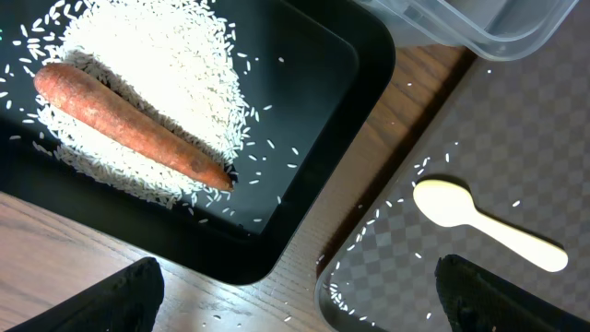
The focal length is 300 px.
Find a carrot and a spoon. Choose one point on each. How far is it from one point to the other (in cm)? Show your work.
Carrot: pixel (70, 88), depth: about 16.8 cm
Spoon: pixel (443, 199), depth: about 23.6 cm
Offset in the image plane: about 25.4 cm
Depth offset = 23.6 - 16.8 = 6.8 cm
Total distance = sqrt(offset in the image plane^2 + depth offset^2) = sqrt(25.4^2 + 6.8^2) = 26.3 cm
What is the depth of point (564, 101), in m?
0.221
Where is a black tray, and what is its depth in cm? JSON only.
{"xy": [323, 88], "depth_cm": 20.6}
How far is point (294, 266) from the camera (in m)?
0.249
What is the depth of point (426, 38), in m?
0.201
